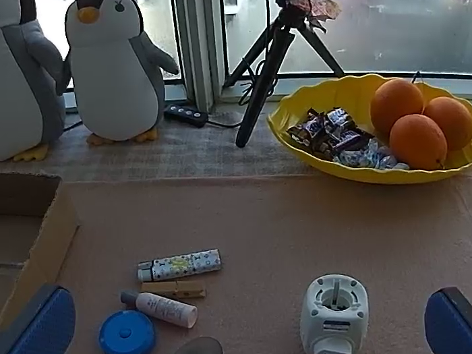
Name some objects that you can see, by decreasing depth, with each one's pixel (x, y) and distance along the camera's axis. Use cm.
- orange fruit: [396, 98], 50.4 cm
- orange fruit: [417, 141], 44.7 cm
- white tube: [154, 305], 34.0 cm

